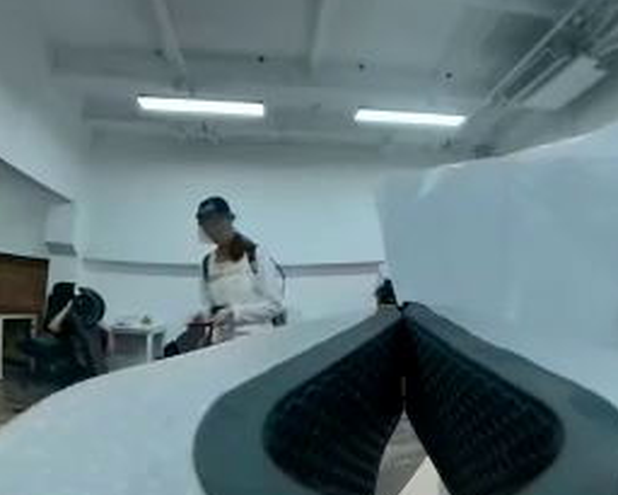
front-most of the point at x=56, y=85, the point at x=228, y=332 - the point at x=228, y=332
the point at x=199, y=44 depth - 3.25 meters
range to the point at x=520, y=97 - 3.11 meters
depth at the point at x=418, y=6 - 2.59 meters
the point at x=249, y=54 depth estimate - 3.39 meters
